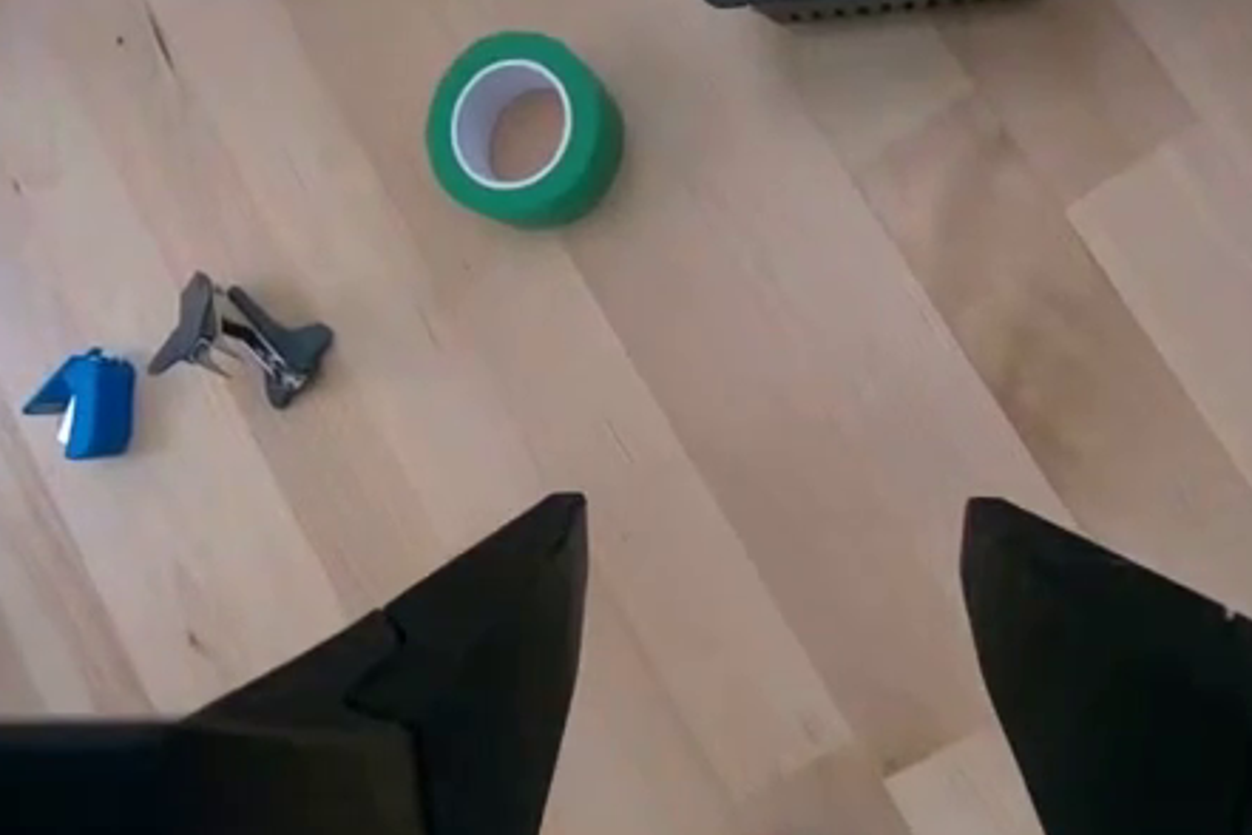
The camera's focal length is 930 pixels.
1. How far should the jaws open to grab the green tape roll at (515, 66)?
about 6.4 centimeters
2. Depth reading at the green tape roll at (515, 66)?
about 30.0 centimeters
